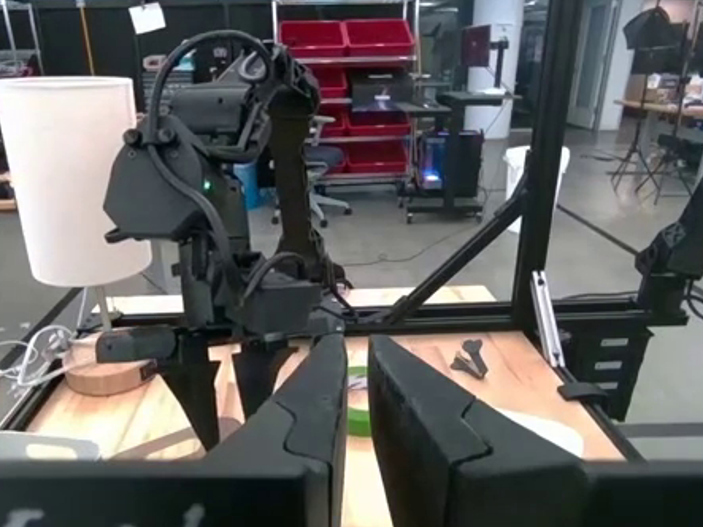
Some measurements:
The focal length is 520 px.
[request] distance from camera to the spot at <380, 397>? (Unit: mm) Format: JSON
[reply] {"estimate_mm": 92}
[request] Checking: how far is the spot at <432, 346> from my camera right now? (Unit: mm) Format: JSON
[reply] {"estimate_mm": 818}
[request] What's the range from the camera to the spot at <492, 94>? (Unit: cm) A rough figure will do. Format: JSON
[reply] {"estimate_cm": 399}
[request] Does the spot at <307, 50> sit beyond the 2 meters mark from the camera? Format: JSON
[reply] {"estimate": true}
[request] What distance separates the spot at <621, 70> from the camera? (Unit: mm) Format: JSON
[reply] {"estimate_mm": 5150}
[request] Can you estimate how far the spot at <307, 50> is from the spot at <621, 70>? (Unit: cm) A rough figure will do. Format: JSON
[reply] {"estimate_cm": 311}
